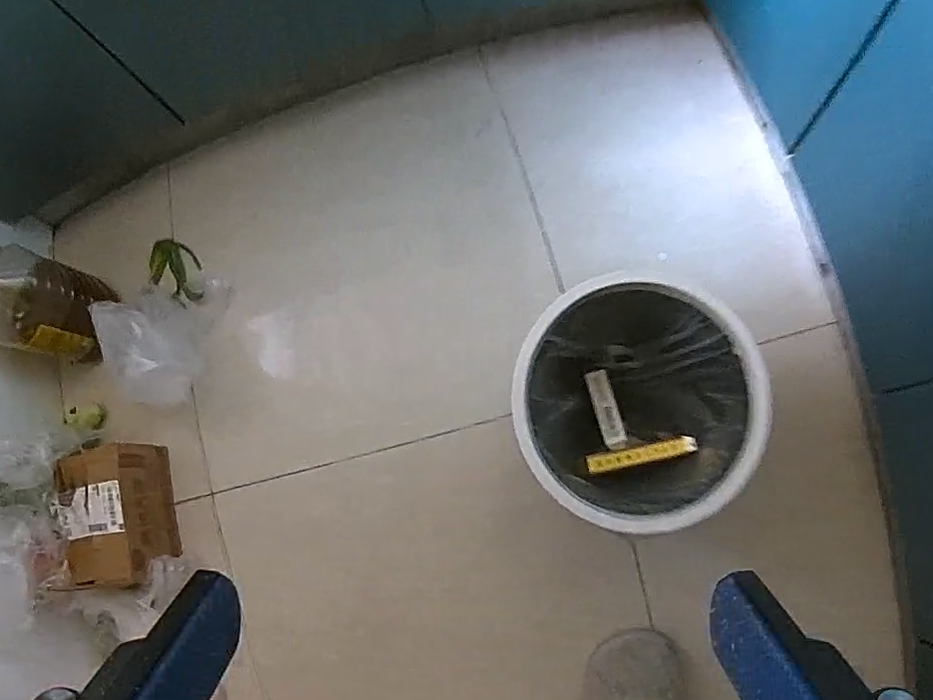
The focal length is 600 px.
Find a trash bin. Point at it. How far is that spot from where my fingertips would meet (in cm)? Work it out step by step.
Where the fingertips would meet: at (467, 553), depth ≈ 13.1 cm
Trash bin: at (685, 370), depth ≈ 62.4 cm
Ahead = object depth - fingertip depth = 62.4 - 13.1 = 49.3 cm
Right of the fingertips ≈ 23.5 cm
Down from the fingertips ≈ -6.3 cm
Straight-line distance = √(ahead² + right² + down²) = √(49.3² + 23.5² + (-6.3)²) = 55.0 cm
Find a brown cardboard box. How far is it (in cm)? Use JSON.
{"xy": [115, 506], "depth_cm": 72.4}
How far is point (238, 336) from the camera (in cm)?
87.2
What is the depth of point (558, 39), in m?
0.837
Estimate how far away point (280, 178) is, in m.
0.889
